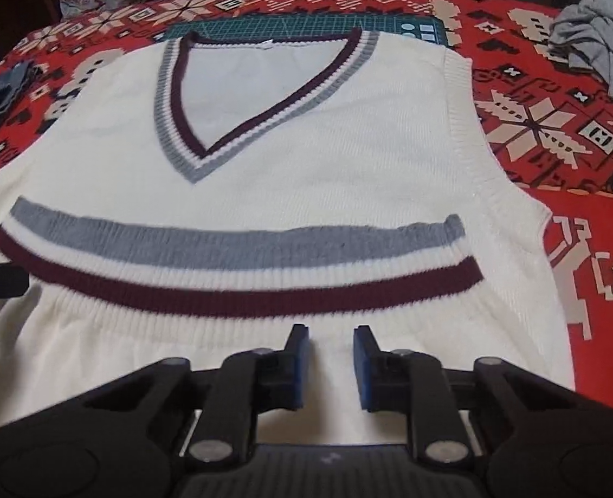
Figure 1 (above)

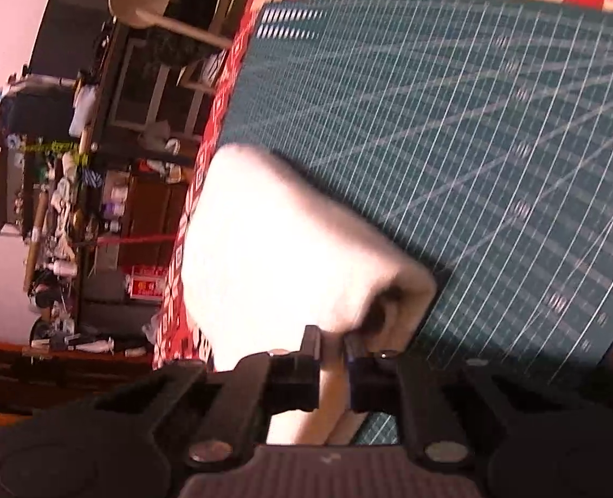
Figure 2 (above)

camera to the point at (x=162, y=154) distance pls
170 centimeters.
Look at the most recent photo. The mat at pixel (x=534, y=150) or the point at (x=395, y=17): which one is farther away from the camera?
Probably the point at (x=395, y=17).
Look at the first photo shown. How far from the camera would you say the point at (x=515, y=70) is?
Approximately 30 centimeters.
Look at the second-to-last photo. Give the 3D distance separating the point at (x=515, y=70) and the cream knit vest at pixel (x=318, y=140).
21 centimeters or so.
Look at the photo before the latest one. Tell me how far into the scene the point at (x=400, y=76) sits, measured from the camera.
29 centimeters.
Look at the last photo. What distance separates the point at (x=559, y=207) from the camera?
It's about 10 centimeters away.
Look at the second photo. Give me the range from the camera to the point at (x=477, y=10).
13 centimeters.
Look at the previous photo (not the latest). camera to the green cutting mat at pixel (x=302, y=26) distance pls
Its depth is about 37 centimeters.
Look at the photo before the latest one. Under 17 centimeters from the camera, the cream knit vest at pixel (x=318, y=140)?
no
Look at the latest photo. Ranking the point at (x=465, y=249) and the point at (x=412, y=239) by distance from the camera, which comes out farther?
I'd go with the point at (x=412, y=239).
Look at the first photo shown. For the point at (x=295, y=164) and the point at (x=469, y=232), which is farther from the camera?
The point at (x=295, y=164) is farther.
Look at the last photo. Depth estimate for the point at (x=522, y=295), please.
I'd estimate 11 centimeters.
